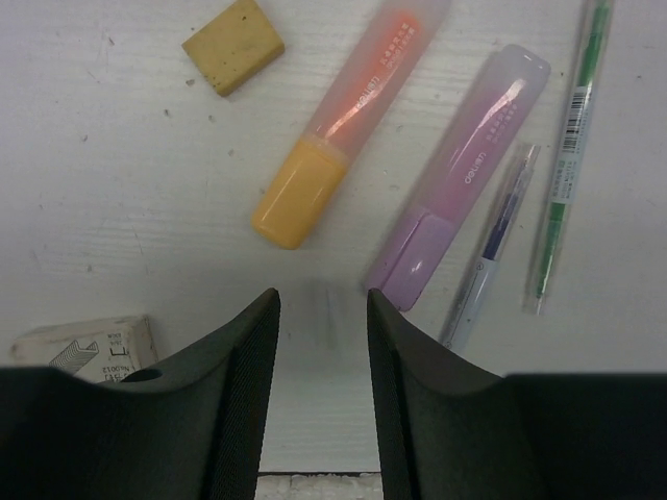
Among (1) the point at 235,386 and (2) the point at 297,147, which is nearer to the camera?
(1) the point at 235,386

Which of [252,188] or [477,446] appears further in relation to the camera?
[252,188]

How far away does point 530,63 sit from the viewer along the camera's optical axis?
165 mm

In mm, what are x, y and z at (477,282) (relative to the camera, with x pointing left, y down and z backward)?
(-63, 14, -185)

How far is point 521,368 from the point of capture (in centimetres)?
20.2

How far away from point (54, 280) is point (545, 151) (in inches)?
8.89

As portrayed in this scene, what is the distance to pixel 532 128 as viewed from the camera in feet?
0.577

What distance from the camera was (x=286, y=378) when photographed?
19.6 centimetres

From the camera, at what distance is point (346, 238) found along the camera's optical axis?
0.182m

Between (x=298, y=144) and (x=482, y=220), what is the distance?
0.291 ft

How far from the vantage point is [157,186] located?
0.173 m

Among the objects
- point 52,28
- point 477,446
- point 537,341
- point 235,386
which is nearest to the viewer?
point 477,446

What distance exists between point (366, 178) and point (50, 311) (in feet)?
0.507

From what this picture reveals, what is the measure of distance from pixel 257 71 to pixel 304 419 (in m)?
0.161

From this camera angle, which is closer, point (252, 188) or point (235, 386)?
point (235, 386)

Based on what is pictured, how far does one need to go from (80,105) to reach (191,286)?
0.087m

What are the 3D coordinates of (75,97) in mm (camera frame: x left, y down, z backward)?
(108, -63, -164)

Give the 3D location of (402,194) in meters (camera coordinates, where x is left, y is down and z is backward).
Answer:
(-0.028, -0.026, -0.180)

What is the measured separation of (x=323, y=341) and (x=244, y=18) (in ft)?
0.455

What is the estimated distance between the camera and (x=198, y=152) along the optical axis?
0.561 ft

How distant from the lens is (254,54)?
15.2cm

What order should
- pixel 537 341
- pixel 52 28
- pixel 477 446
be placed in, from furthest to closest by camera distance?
1. pixel 537 341
2. pixel 52 28
3. pixel 477 446

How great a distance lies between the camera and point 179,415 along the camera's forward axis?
0.199ft
